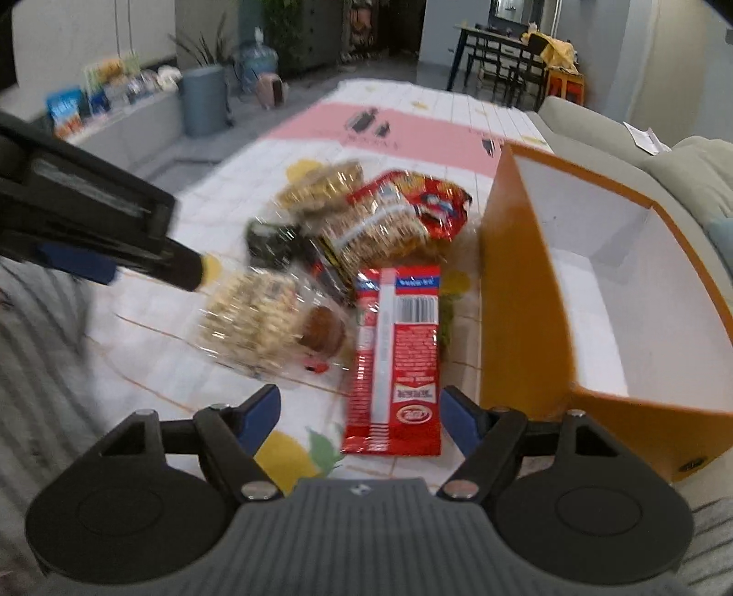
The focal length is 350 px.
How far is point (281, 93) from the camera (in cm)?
181.4
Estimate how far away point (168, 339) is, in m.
0.231
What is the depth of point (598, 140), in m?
0.789
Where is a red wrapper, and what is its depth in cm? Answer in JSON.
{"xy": [393, 400], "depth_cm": 18.9}
